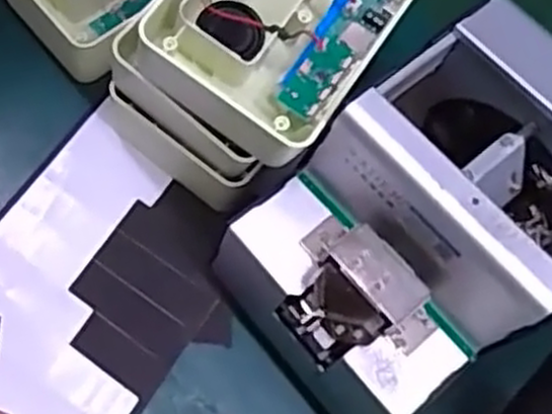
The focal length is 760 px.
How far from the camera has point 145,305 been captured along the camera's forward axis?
46.1cm

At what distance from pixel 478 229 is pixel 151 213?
0.669 feet

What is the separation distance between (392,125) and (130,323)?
0.195m

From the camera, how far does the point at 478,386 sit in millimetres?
456

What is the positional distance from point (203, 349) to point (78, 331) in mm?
73

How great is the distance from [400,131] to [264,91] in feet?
0.296

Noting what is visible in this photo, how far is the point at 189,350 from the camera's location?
457 mm

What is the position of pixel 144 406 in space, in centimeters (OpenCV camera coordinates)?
(-7.5, 11.1, 44.0)

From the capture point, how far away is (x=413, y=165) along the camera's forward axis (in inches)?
14.36

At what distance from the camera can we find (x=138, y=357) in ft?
1.474

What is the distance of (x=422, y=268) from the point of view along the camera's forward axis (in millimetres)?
408

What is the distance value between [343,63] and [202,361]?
189mm

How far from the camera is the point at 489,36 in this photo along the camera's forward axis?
1.333ft

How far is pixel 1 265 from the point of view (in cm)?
44.8

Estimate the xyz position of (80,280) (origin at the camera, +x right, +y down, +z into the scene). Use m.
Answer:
(-0.117, 0.045, 0.453)

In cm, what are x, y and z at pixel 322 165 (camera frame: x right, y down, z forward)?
(2.4, -2.3, 41.6)

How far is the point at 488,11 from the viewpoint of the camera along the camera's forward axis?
0.410 metres
